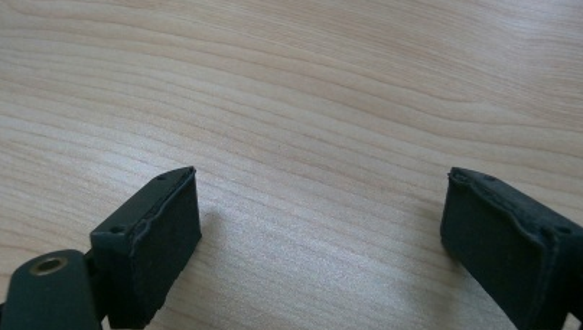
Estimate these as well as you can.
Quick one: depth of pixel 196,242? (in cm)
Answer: 10.1 centimetres
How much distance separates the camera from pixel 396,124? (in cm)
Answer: 12.5 centimetres
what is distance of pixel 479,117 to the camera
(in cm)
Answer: 12.6 centimetres
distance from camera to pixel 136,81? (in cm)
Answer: 13.5 centimetres
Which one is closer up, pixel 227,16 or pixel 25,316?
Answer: Pixel 25,316
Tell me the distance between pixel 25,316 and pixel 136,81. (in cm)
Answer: 11.0 centimetres
